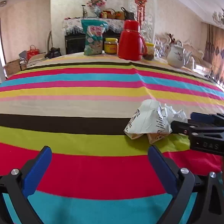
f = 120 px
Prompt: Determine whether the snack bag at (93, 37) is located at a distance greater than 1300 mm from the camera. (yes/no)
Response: no

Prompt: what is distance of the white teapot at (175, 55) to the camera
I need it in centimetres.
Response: ~58.1 cm

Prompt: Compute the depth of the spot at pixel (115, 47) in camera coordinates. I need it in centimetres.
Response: ~64.0 cm

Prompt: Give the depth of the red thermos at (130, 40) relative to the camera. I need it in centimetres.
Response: ~54.4 cm

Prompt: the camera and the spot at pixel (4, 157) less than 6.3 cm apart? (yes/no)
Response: no

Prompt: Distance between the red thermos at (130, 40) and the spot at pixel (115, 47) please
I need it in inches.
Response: ~4.8 in

